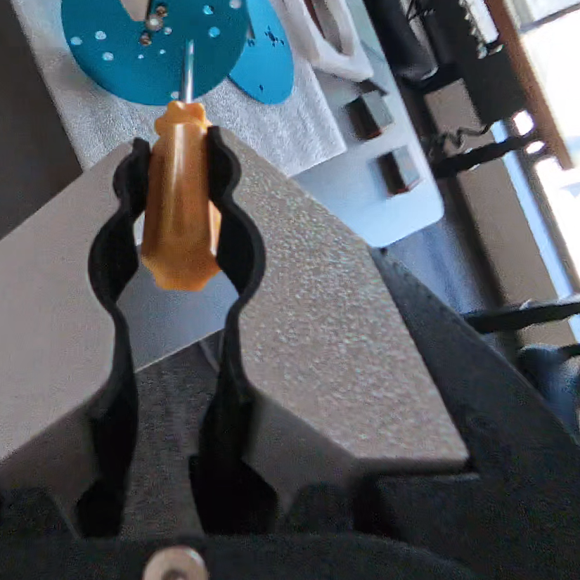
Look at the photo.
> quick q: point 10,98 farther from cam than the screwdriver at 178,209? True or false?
true
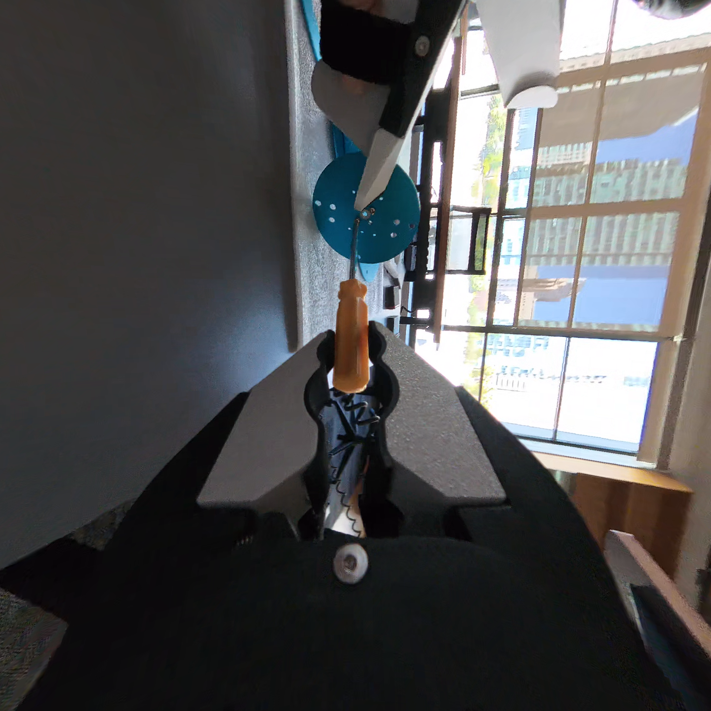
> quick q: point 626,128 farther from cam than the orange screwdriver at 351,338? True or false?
true
